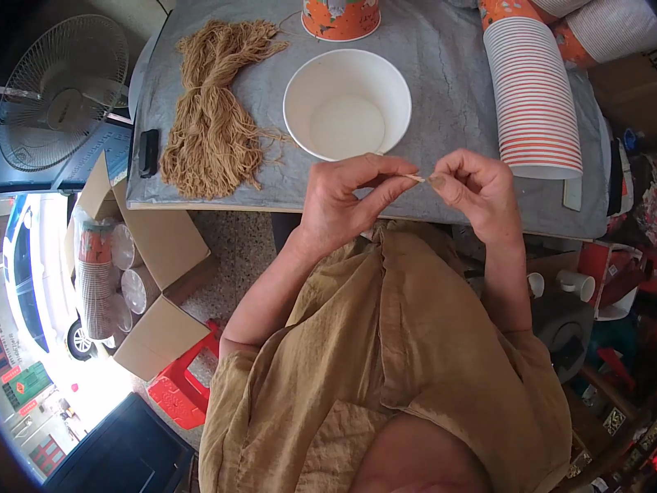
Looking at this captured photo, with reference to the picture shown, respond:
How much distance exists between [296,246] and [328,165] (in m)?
0.094

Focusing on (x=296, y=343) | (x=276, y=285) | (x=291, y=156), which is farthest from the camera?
(x=291, y=156)

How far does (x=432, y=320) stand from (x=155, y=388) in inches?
48.41

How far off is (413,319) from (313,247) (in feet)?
0.424

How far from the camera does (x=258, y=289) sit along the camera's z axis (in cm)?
31.3

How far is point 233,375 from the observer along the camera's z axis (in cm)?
24.9

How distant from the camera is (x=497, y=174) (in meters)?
0.196

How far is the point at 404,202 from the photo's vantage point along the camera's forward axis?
42.9 centimetres

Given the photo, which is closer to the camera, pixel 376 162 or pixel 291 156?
pixel 376 162

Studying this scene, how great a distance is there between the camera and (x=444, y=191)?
220 millimetres

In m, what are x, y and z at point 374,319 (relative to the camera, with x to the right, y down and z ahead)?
(0.049, 0.079, 0.264)

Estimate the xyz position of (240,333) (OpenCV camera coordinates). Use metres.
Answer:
(-0.123, 0.120, 0.321)

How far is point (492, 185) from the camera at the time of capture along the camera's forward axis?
202mm

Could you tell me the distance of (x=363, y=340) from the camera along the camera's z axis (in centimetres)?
24.0

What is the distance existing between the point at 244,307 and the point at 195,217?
102.6 centimetres

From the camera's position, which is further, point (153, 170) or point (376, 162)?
point (153, 170)

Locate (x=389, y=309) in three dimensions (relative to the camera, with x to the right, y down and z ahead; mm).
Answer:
(65, 68, 261)

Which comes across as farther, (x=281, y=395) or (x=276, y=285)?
(x=276, y=285)

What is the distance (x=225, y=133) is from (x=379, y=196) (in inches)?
13.44

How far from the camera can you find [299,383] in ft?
0.709

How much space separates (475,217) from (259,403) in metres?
0.279

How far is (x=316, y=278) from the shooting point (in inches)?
17.86

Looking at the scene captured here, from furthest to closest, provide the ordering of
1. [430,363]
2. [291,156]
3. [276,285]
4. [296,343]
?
[291,156] > [276,285] > [296,343] > [430,363]
